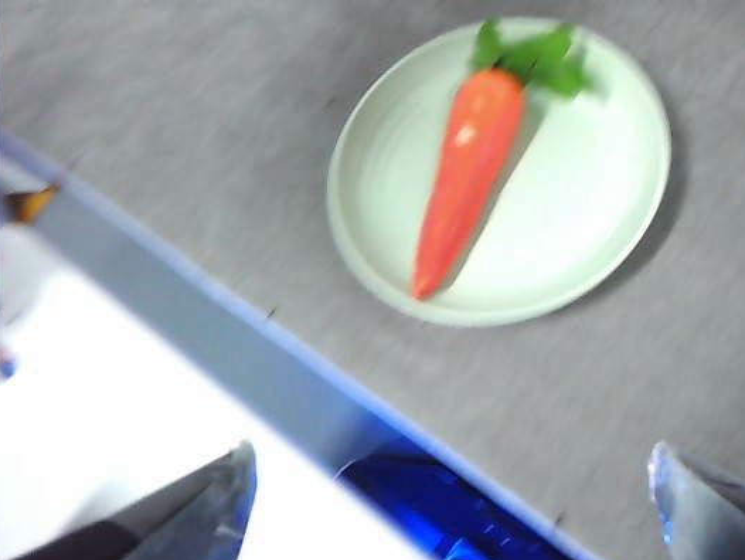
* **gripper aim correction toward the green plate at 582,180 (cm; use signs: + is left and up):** -7.5, 2.2
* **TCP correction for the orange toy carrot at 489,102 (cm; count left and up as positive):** -1.9, 6.6
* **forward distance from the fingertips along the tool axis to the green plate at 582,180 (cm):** 27.1
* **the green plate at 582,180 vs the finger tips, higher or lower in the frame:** higher
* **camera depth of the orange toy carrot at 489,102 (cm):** 36.3
